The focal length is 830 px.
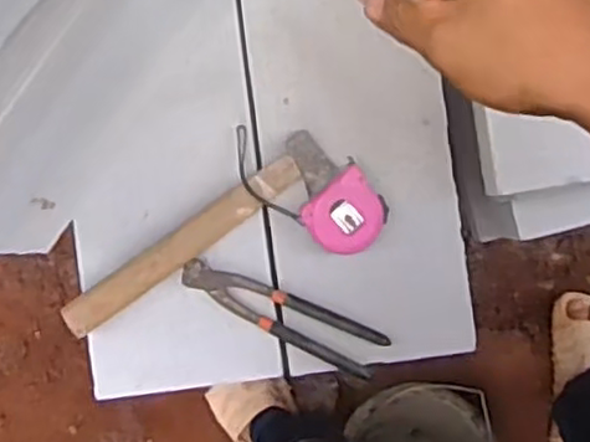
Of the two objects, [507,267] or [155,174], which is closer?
[155,174]

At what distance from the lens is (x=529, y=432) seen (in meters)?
1.35

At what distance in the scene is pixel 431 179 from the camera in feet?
2.90

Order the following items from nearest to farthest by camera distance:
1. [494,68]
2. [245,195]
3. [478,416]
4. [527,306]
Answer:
1. [494,68]
2. [245,195]
3. [478,416]
4. [527,306]

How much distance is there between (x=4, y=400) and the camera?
4.413 feet

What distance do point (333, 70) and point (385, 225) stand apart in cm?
17.4

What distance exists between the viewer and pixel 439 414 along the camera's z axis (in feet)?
4.16

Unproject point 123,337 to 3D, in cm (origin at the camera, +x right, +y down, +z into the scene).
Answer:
(-17.7, 12.0, 86.3)

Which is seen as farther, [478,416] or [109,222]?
[478,416]

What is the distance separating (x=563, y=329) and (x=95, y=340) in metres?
0.85

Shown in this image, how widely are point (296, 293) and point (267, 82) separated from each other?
0.743 feet

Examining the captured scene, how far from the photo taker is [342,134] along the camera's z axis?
88.2 cm

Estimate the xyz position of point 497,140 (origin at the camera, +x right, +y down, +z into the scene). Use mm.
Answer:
(204, -81, 831)

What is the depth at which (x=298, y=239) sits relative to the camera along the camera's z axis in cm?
88.2

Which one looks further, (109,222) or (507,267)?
(507,267)

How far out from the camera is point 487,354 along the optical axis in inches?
56.10

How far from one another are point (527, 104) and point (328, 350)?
0.55 metres

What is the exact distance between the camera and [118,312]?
85.6cm

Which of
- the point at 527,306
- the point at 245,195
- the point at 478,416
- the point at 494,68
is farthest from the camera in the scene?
the point at 527,306

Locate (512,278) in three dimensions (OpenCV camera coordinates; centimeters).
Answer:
(39.4, 10.5, 149.4)

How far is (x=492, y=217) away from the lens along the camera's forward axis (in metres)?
1.09

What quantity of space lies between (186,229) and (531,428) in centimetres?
77.6

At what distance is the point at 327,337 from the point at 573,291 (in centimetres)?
74.2
